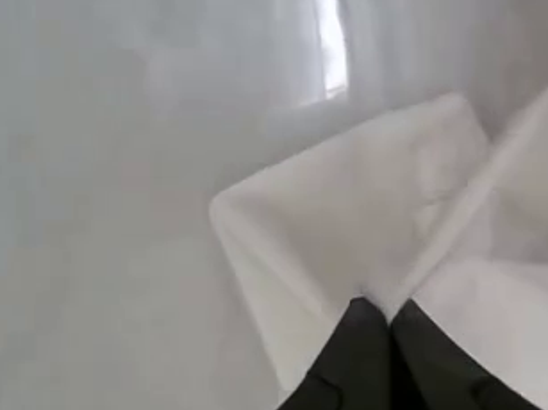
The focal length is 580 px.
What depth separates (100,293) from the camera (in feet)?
1.032

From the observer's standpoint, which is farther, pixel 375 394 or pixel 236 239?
pixel 236 239

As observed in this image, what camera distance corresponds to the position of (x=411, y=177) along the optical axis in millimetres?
313

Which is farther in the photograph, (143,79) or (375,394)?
(143,79)

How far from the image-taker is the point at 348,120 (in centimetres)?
31.5

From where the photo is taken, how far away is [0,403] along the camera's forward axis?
1.042 feet

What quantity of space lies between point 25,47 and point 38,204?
3.02 inches

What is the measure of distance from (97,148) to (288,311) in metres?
0.133

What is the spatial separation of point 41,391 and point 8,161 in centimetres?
12.4

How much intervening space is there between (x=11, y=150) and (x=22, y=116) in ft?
0.058

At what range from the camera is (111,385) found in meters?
0.323

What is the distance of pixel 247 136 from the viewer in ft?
1.018

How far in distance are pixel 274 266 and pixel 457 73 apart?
14.8 cm

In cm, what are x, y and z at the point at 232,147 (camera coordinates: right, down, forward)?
(-2.1, -3.0, 31.0)

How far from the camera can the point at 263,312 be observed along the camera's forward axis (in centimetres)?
32.3

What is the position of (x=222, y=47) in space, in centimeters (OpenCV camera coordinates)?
(-2.6, -8.0, 30.1)

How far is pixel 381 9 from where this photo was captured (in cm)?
30.6

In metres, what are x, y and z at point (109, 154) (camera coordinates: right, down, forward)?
(-0.083, -0.026, 0.304)

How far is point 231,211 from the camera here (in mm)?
311

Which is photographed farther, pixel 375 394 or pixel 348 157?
pixel 348 157

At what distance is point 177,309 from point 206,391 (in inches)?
2.05
